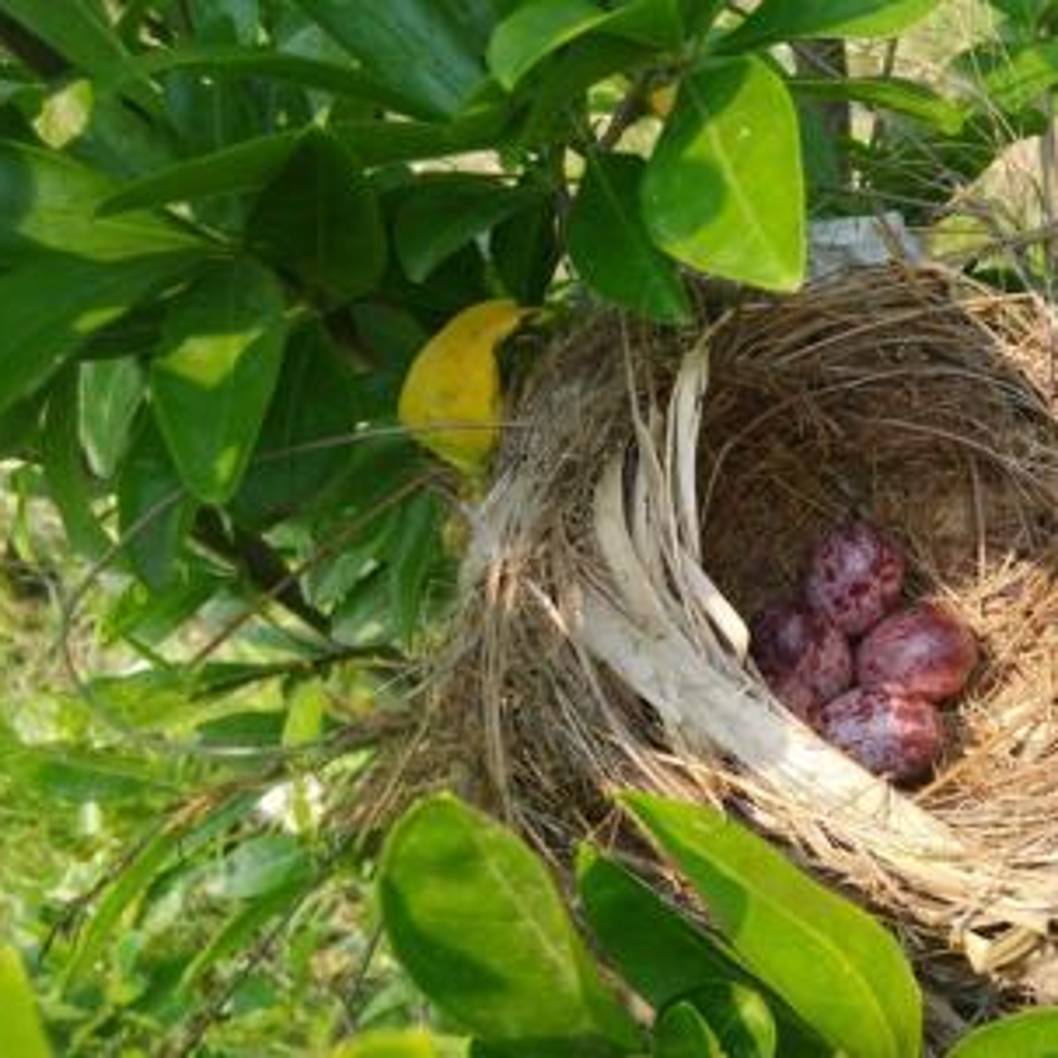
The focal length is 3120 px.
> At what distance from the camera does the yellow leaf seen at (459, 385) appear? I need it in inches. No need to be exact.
20 inches.
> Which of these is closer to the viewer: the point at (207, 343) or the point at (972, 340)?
The point at (207, 343).
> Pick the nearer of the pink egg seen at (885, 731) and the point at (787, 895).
The point at (787, 895).
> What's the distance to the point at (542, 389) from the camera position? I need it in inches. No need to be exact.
21 inches.
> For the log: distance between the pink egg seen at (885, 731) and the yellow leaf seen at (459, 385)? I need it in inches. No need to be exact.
6 inches.
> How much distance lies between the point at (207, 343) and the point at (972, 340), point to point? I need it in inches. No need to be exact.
7 inches.
